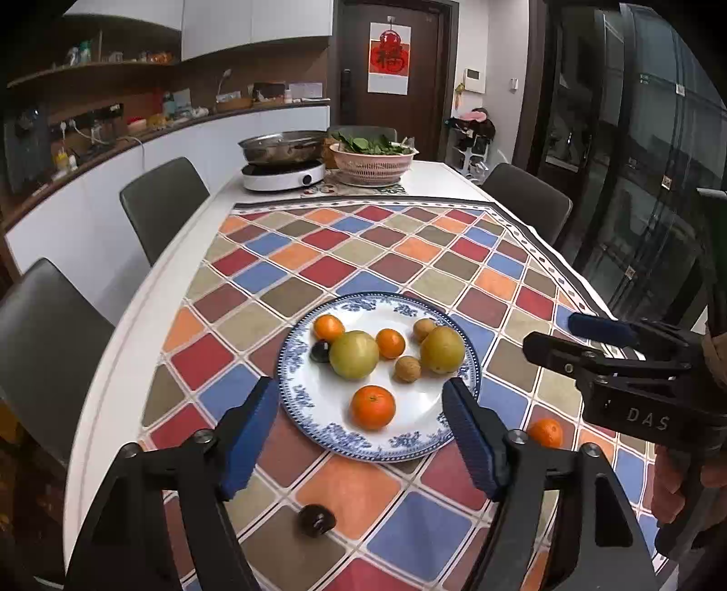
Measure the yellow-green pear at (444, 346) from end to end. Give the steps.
Physical span ~ 4.9 cm
Edges: (433, 373), (452, 329)
Apparent span = sqrt((452 - 433)**2 + (373 - 329)**2) = 48 px
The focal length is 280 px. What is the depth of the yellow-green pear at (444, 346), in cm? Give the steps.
Distance from the camera = focal length * physical span / apparent span = 280 * 4.9 / 48 = 28.6 cm
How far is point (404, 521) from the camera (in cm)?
18.3
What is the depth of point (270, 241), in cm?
50.1
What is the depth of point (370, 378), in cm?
28.9
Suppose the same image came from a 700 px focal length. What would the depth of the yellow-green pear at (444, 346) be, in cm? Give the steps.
Distance from the camera = focal length * physical span / apparent span = 700 * 4.9 / 48 = 71.5 cm
